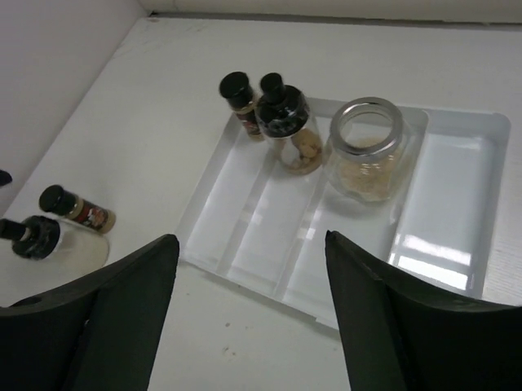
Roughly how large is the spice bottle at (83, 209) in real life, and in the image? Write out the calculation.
Real size ≈ 10.8 cm
Opposite edges: (42, 194), (114, 222)
Apparent size = √((114 − 42)² + (222 − 194)²) = 77 px
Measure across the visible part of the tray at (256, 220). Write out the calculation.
Real size ≈ 36.1 cm
Opposite edges: (189, 202), (492, 227)
Apparent size = √((492 − 189)² + (227 − 202)²) = 304 px
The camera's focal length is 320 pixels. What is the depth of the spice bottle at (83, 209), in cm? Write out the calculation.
Depth = focal length × real size ÷ apparent size = 320 × 10.8 ÷ 77 = 44.9 cm
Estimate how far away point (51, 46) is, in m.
0.624
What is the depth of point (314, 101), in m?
0.439
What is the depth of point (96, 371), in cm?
7.7
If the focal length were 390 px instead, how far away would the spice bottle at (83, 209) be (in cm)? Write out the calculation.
Depth = focal length × real size ÷ apparent size = 390 × 10.8 ÷ 77 = 54.7 cm
